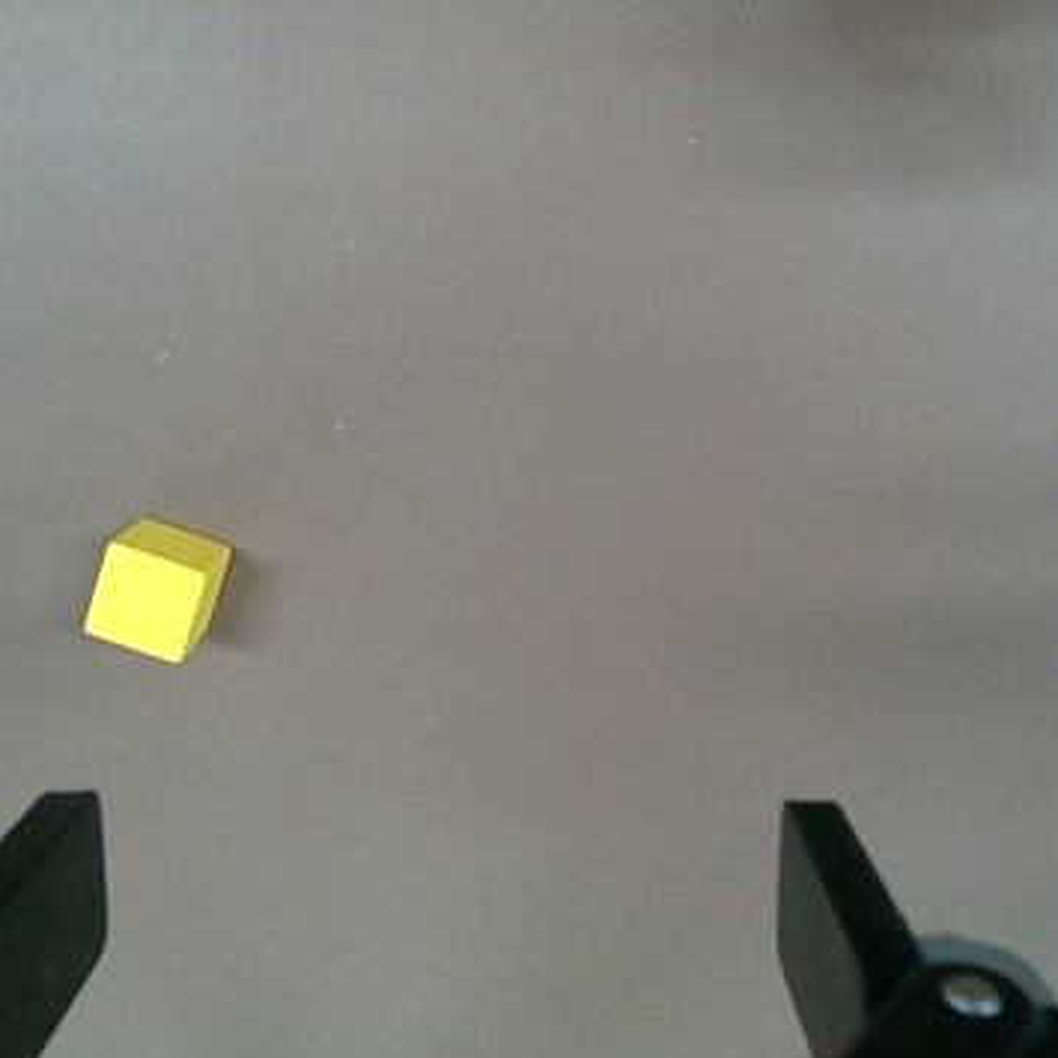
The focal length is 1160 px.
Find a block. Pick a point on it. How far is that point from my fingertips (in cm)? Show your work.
Where the fingertips would meet: pixel (453, 829), depth ≈ 16.4 cm
Block: pixel (156, 588), depth ≈ 55.3 cm
Forward = object depth − fingertip depth = 55.3 − 16.4 = 38.9 cm
Right of the fingertips ≈ -16.8 cm
Down from the fingertips ≈ 2.6 cm
Total distance = √(forward² + right² + down²) = √(38.9² + (-16.8)² + 2.6²) = 42.5 cm
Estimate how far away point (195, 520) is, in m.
0.599
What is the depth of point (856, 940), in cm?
11.5
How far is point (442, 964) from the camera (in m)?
0.641
